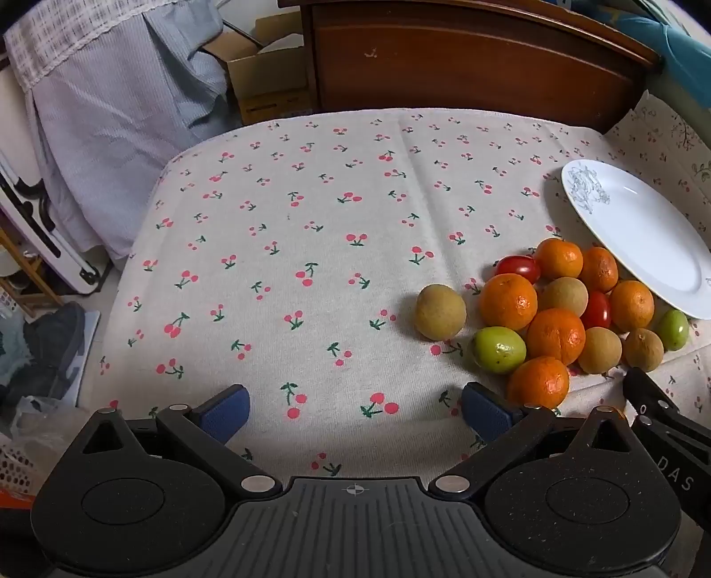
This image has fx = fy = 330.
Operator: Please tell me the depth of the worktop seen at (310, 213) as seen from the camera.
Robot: ~23.4 centimeters.
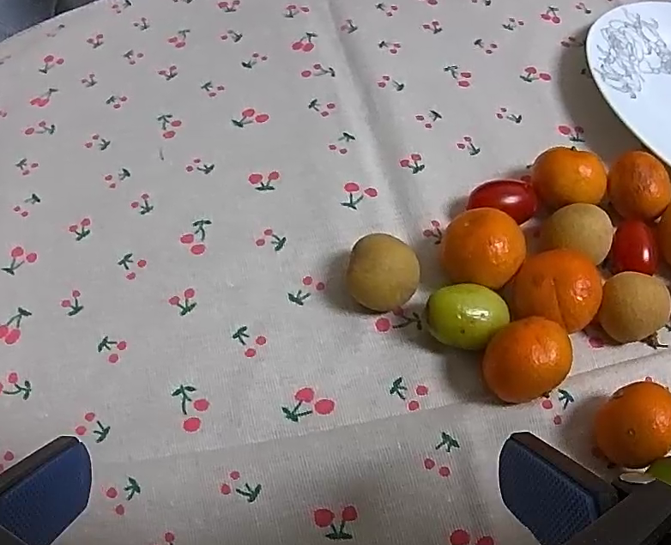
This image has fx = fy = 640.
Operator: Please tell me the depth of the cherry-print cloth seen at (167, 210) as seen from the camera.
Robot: ~27.9 centimeters.
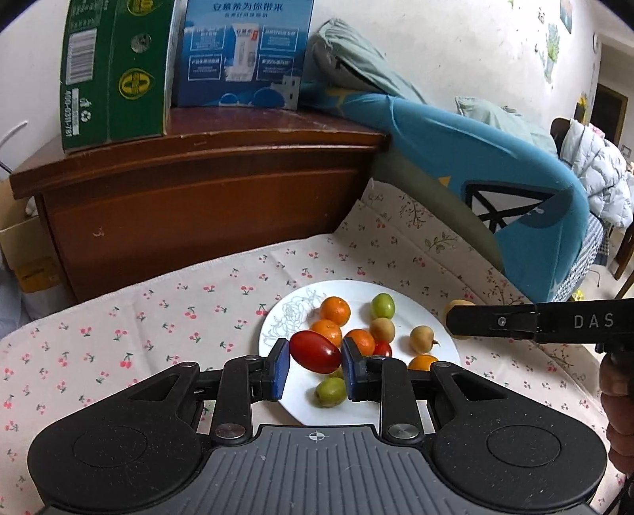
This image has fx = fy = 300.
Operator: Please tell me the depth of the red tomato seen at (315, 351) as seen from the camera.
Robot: ~14.2 centimeters.
